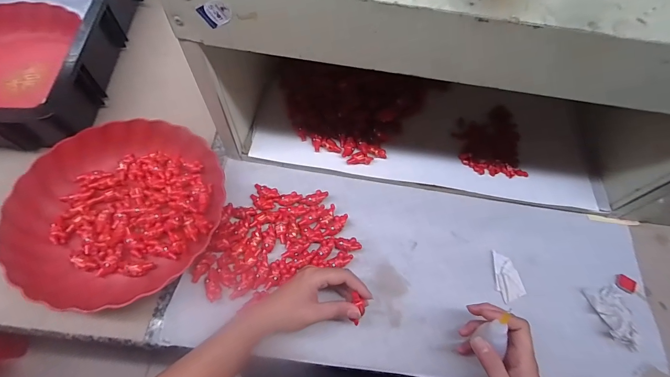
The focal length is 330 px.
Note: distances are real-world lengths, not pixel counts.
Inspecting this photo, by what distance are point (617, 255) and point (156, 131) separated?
2.176 ft

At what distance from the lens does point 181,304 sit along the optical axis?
40.1 cm

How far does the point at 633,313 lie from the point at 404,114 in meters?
0.391

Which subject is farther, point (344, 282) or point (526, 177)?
point (526, 177)

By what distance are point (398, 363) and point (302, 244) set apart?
7.05 inches

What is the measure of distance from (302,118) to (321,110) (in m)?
0.033

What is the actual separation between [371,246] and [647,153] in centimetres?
37.8

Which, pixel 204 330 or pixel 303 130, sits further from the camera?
pixel 303 130

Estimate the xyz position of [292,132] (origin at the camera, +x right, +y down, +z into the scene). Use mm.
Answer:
(-64, -86, 507)

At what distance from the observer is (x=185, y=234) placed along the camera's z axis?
43.0 cm

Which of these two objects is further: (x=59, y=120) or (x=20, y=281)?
(x=59, y=120)

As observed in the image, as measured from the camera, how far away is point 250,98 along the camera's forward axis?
0.522m

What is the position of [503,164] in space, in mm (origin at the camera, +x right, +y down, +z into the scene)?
(254, -37, 490)

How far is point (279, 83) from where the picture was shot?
1.754 ft

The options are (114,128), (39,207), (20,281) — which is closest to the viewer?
(20,281)

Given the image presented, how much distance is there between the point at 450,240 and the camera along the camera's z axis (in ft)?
1.491

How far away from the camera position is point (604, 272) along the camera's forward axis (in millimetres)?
439

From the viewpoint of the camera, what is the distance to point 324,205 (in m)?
0.464

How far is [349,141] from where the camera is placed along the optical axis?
491mm

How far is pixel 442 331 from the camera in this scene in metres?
0.402

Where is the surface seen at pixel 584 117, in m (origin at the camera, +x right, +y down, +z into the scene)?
(0.372, -0.106, 0.481)

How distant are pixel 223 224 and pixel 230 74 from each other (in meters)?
0.243

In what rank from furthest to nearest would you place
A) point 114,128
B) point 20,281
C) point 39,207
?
point 114,128 > point 39,207 > point 20,281
